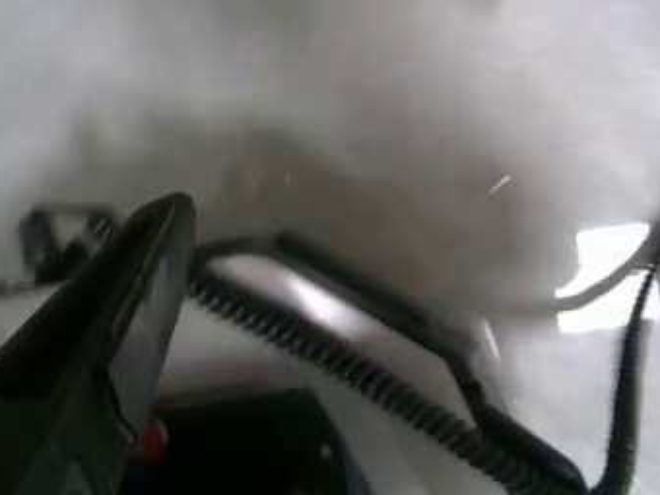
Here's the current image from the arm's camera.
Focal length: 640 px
### Tell me the distance from the viewpoint to the surface at column 499, row 74. (Unit: inches) Leave out the unit.
22.2

### Which is at a greater distance from the camera, the surface at column 589, row 113 or the surface at column 233, row 278?
surface at column 589, row 113

### Distance of the surface at column 612, row 193 from the lens, in inches? Leave out the unit.
22.6

### distance camera the surface at column 136, row 98
(Unit: inches) Leave out the unit.
25.2

